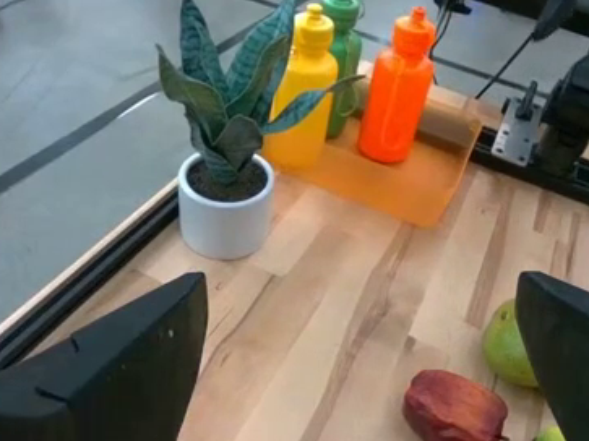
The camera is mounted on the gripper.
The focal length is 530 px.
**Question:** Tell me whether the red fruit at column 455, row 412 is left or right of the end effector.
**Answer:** Right for the red fruit at column 455, row 412.

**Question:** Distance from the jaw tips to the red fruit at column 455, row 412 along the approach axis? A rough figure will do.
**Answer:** 21 cm along the approach axis.

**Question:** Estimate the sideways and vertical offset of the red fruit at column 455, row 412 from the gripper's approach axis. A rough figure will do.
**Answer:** Move the gripper 9 cm right and 22 cm down.

